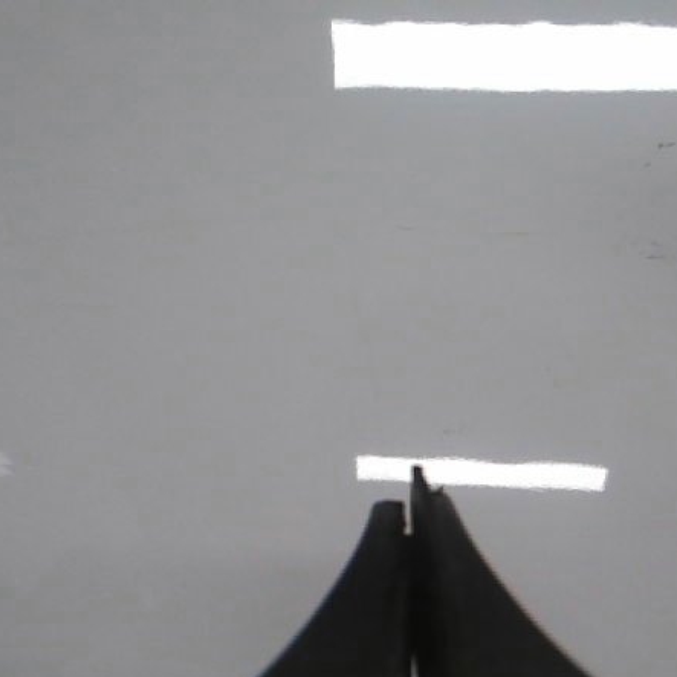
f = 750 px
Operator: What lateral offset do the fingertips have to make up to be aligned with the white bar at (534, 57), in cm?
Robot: 6.1 centimetres right.
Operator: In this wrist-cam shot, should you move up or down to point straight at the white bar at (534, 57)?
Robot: Up.
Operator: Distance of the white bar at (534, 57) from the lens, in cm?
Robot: 38.1 centimetres.
